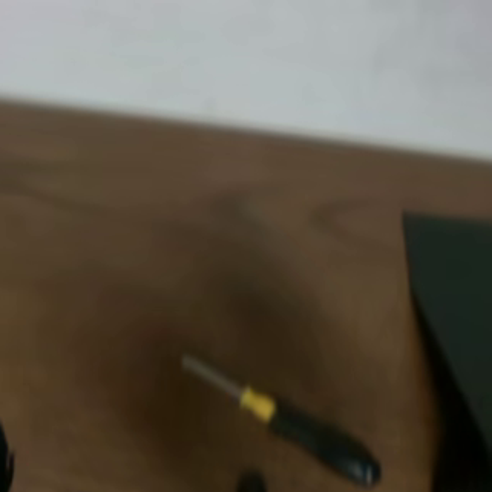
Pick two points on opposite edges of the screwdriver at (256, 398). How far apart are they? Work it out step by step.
True size: about 15.0 cm
Edge pixels: (188, 355), (379, 476)
Size in pixels = sqrt((379 - 188)^2 + (476 - 355)^2) = 226 px
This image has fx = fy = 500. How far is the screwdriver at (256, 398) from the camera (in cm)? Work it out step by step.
Depth = focal length * true size / size in pixels = 500 * 15.0 / 226 = 33.2 cm
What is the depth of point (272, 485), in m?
0.31
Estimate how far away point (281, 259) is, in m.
0.41
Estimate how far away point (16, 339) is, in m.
0.35
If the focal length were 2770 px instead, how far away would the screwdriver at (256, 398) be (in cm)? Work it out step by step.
Depth = focal length * true size / size in pixels = 2770 * 15.0 / 226 = 183.8 cm
